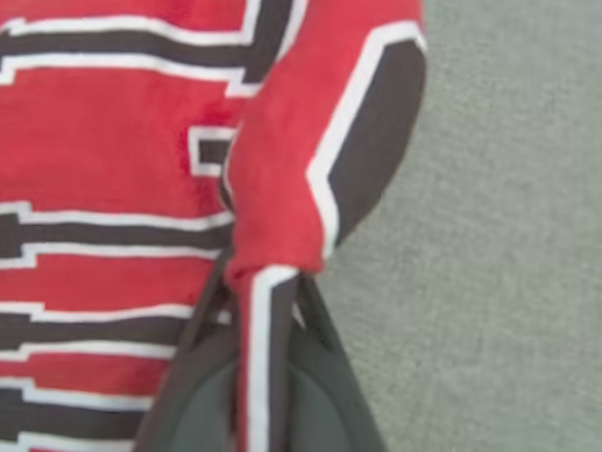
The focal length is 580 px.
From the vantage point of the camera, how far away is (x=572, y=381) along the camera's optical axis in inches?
6.66

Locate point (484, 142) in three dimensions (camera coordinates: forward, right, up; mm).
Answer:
(195, 61, 28)

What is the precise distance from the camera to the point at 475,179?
0.19 metres

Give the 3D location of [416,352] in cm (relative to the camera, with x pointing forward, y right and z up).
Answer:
(16.1, 3.2, -3.5)

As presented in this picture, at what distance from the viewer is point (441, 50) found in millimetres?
208

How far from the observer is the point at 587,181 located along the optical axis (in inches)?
7.83

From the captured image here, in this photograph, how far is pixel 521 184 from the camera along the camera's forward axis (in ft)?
0.63

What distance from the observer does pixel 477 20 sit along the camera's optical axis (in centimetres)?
22.0

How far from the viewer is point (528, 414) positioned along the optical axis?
16.2cm

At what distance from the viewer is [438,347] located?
163 millimetres

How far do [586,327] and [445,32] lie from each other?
113 millimetres

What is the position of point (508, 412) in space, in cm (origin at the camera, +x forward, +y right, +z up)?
(16.1, 5.7, -5.2)

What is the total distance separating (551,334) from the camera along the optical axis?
17.3 centimetres
